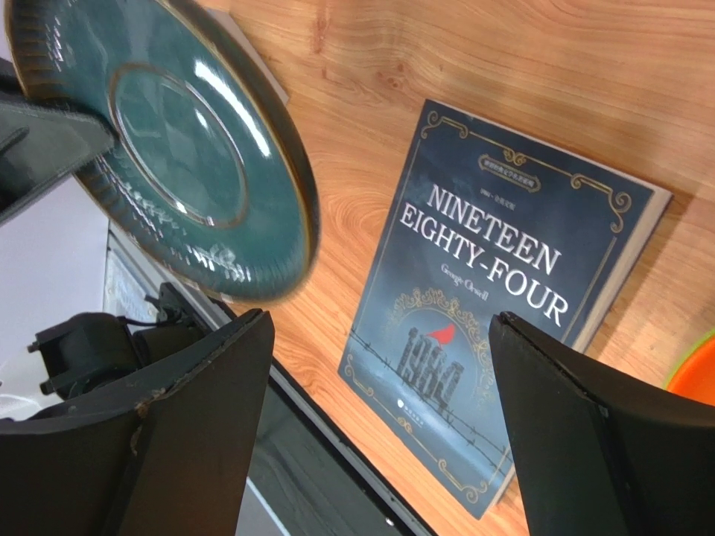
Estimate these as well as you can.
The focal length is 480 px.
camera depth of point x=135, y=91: 7.0 inches
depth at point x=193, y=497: 3.6 inches
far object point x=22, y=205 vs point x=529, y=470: point x=22, y=205
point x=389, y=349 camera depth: 12.8 inches
